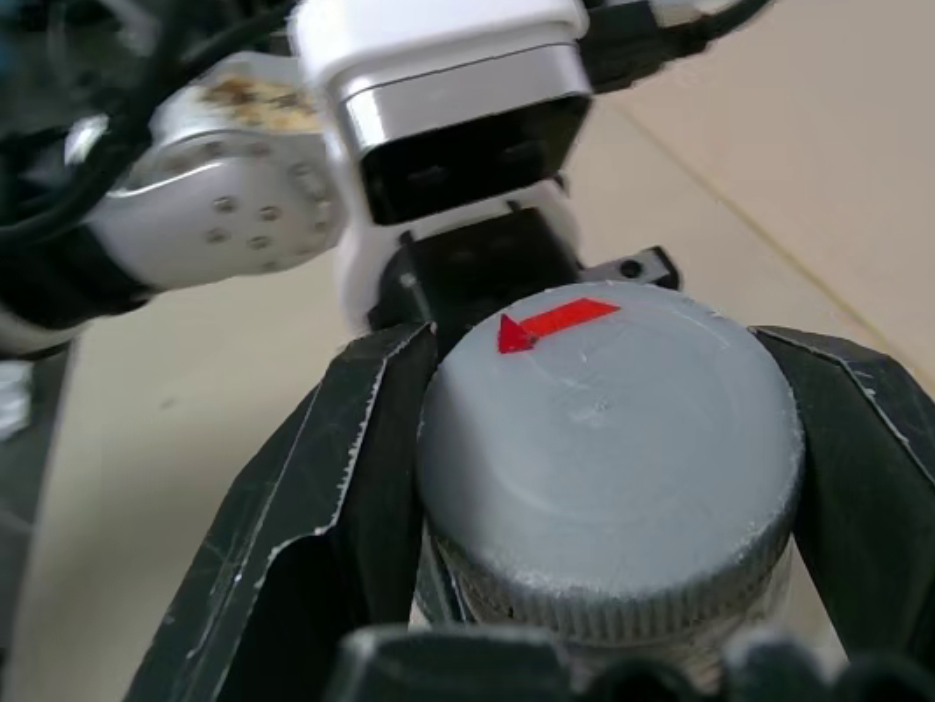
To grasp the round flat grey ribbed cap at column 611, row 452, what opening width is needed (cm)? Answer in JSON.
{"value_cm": 4.4}
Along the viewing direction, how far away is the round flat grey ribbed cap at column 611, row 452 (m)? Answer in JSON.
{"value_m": 0.080}
